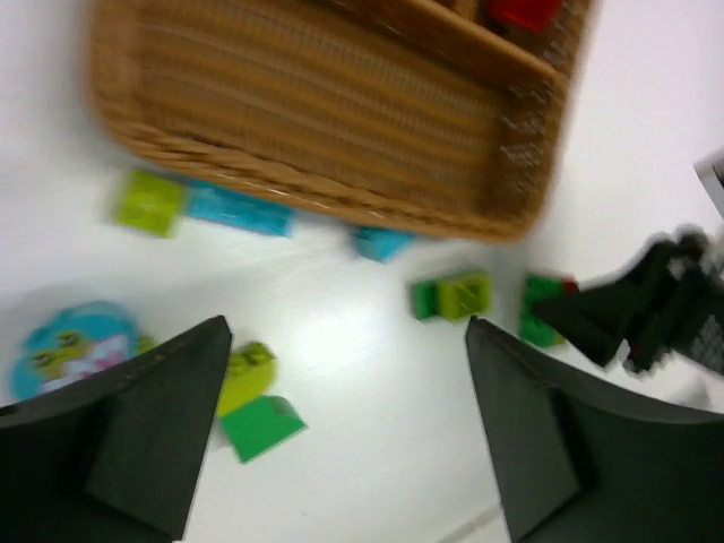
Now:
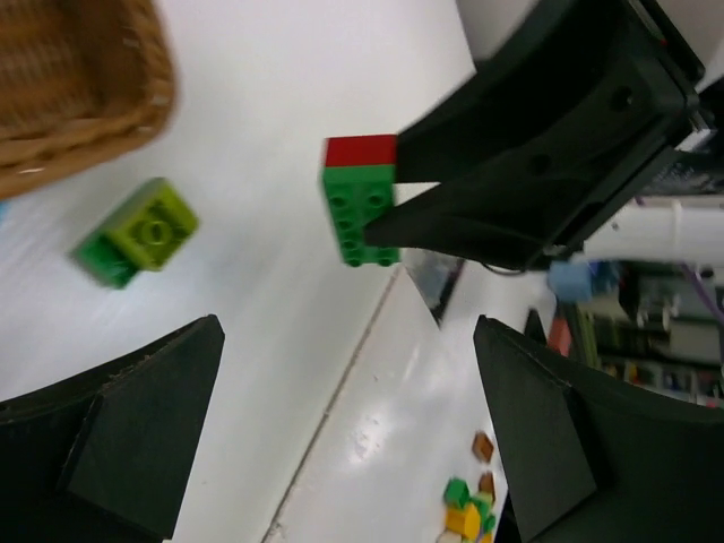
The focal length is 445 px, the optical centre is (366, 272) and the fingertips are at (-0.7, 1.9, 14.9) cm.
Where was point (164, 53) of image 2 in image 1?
[540, 200]
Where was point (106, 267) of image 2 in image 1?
[421, 303]
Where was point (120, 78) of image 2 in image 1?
[502, 201]
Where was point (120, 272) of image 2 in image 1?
[425, 310]
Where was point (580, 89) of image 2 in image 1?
out of view
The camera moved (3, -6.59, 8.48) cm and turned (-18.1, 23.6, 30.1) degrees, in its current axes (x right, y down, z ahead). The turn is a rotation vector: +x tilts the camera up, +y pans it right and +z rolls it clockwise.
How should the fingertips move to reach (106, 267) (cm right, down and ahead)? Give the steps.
Same point in image 1: (421, 303)
Lens distortion: small
With the camera's turn undone = (421, 303) rotated by (18.1, -23.6, -30.1) degrees = (210, 180)
Disparity in x = 210 - 106 = 104 px
Pixels from centre = 210 - 366 = -156 px
Depth = (focal length · move right - pixels from centre · move ahead) / disparity = (445 · 3 - (-156) · 8.48) / 104 = (1335 - (-1322.88)) / 104 = 2657.88 / 104 = 25.6 cm
Right of the camera = (x - centre x) · depth / focal length = (106 - 366) · 25.6 / 445 = -15.0 cm
Down from the camera = (y - centre y) · depth / focal length = (267 - 272) · 25.6 / 445 = -0.3 cm
From the fingertips = (right, down, depth) - fingertips = (-15.0, -0.3, 25.6) - (-0.7, 1.9, 14.9) = (-14.3, -2.2, 10.7) cm
Would the fingertips close on that exact spot? no
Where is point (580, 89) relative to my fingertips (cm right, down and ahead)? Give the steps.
Same point in image 1: out of view, so can't triangulate
Depth by eye ≈ 17.6 cm
Right of the camera = (x - centre x) · depth / focal length = (580 - 366) · 17.6 / 445 = 8.5 cm
Down from the camera = (y - centre y) · depth / focal length = (89 - 272) · 17.6 / 445 = -7.2 cm
From the fingertips = (right, down, depth) - fingertips = (8.5, -7.2, 17.6) - (-0.7, 1.9, 14.9) = (9.2, -9.1, 2.7) cm
Would the fingertips close on that exact spot? no
